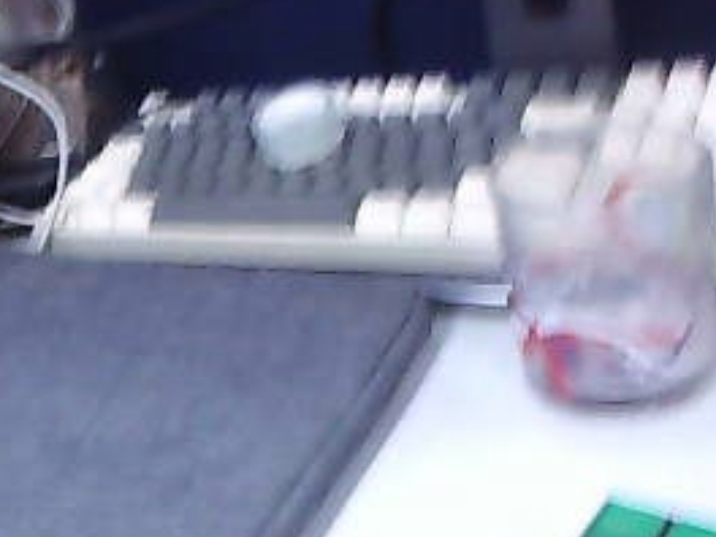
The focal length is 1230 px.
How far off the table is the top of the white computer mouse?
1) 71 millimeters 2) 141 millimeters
1
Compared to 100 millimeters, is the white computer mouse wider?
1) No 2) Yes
1
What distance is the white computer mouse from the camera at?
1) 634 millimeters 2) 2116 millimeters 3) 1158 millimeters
1
